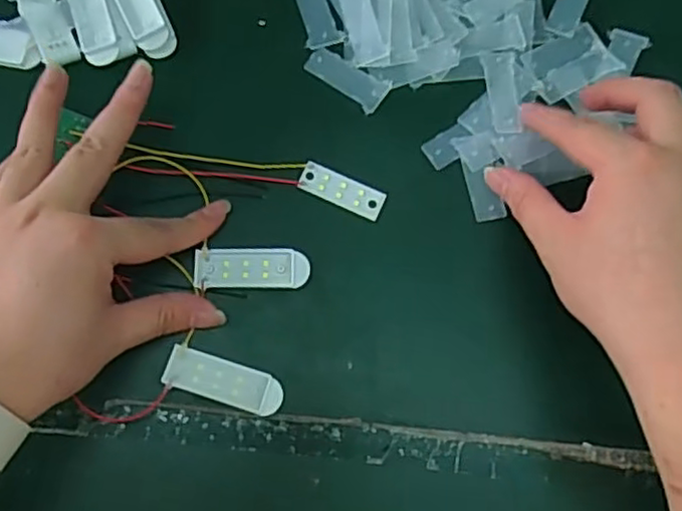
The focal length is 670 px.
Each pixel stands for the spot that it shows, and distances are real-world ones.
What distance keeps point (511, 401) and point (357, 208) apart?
4.90 inches

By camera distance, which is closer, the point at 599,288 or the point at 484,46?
the point at 599,288

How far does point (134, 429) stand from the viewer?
0.33m

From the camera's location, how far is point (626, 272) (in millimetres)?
287

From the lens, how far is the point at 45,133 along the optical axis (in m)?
0.32

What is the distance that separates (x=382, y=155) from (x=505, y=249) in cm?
8.2

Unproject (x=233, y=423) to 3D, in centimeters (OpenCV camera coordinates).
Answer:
(-5.3, 8.3, 33.1)

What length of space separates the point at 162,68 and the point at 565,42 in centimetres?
22.9

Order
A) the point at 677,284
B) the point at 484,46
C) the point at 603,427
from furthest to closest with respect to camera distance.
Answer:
the point at 484,46 > the point at 603,427 > the point at 677,284

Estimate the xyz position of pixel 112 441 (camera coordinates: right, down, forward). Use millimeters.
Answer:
(-112, 91, 323)

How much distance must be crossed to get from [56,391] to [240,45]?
0.702ft

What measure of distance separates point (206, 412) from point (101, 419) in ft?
0.17

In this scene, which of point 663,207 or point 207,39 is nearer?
point 663,207

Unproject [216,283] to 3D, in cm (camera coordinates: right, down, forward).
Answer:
(-6.4, 1.4, 34.1)

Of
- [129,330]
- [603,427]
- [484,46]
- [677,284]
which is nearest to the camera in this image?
[677,284]

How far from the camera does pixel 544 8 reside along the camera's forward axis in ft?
1.29

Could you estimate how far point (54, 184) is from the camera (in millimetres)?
297

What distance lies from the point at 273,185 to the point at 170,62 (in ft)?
0.31

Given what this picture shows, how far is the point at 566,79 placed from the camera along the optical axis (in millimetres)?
381

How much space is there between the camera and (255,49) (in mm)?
379

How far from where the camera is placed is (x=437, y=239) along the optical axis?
1.185 ft

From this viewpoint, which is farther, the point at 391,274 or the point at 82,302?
the point at 391,274

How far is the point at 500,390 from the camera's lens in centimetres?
34.4
